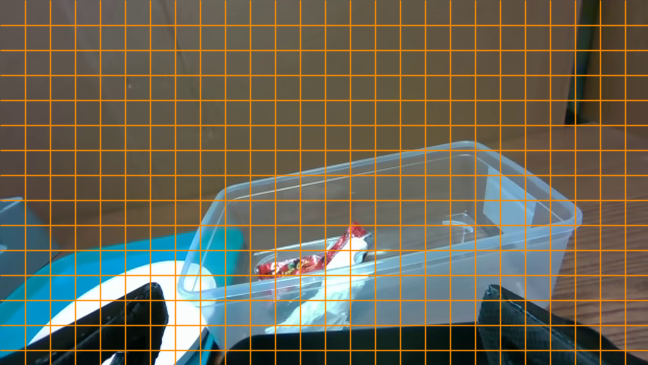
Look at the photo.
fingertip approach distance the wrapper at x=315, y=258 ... 226 millimetres.
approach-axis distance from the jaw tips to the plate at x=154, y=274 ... 240 millimetres.
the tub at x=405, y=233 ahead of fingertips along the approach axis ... 277 millimetres.
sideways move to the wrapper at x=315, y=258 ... Left by 8 millimetres.
